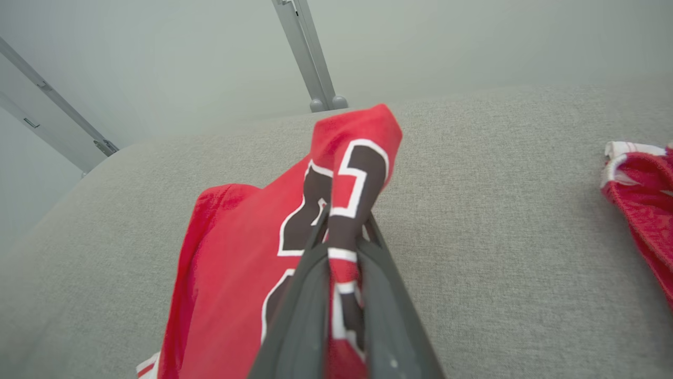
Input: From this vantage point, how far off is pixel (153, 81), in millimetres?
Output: 802 mm or so.
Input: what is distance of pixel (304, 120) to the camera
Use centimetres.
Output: Approximately 40.9 cm.
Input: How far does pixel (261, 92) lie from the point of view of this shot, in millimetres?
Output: Roughly 747 mm from the viewpoint.
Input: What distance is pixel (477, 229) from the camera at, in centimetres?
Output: Roughly 19.9 cm from the viewpoint.
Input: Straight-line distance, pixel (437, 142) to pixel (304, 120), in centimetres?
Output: That's roughly 21.4 cm.
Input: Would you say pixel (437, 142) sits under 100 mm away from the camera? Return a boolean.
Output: False
